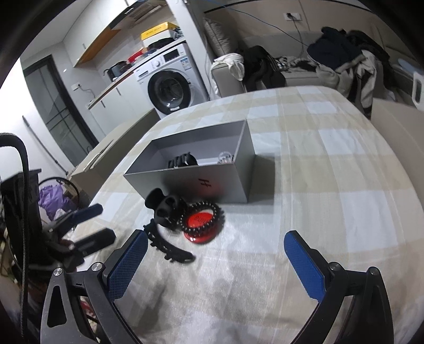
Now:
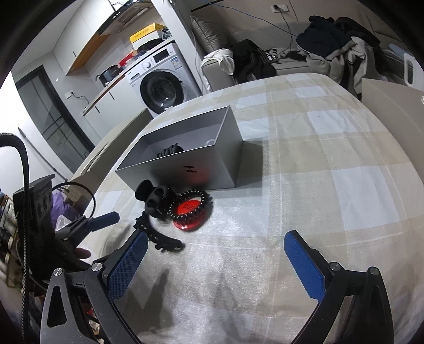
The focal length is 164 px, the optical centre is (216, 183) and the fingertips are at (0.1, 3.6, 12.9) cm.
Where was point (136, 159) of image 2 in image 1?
[146, 163]
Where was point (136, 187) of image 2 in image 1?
[146, 195]
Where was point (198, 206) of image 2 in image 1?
[211, 220]
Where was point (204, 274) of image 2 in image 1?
[214, 285]
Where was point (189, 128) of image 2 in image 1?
[202, 137]
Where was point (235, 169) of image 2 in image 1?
[248, 184]
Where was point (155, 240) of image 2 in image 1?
[164, 250]
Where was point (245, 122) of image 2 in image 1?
[256, 135]
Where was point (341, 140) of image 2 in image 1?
[350, 161]
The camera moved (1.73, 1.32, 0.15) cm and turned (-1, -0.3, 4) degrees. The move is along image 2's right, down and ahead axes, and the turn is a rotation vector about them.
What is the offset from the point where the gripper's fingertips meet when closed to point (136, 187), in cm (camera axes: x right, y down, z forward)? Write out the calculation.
Match in image 1: (146, 195)
Lens distortion: too large to triangulate
Depth by eye ≈ 24.9 cm
Right of the camera ≈ -13.4 cm
Down from the camera ≈ 0.6 cm
From the fingertips = (right, down, depth) − fingertips = (-13.4, 0.6, 24.9) − (0.1, 3.6, 12.9) = (-13.5, -3.0, 12.0) cm
Between the fingers? no
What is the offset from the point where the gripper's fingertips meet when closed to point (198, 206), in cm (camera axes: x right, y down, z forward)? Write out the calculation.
Match in image 1: (211, 220)
Lens distortion: small
Without the rotation = (211, 220) rotated by (1, 0.3, -4) degrees = (214, 217)
Disparity in x = 214 − 198 = 16 px
Pixels from centre = 214 − 216 = -2 px
Depth = (focal length × move right − pixels from centre × move ahead) / disparity = (164 × 1.73 − (-2) × 0.15) / 16 = (283.72 − (-0.3)) / 16 = 284.02 / 16 = 17.8 cm
Right of the camera = (x − centre x) × depth / focal length = (198 − 216) × 17.8 / 164 = -2.0 cm
Down from the camera = (y − centre y) × depth / focal length = (206 − 183) × 17.8 / 164 = 2.5 cm
From the fingertips = (right, down, depth) − fingertips = (-2.0, 2.5, 17.8) − (0.1, 3.6, 12.9) = (-2.1, -1.1, 4.9) cm
Between the fingers? no
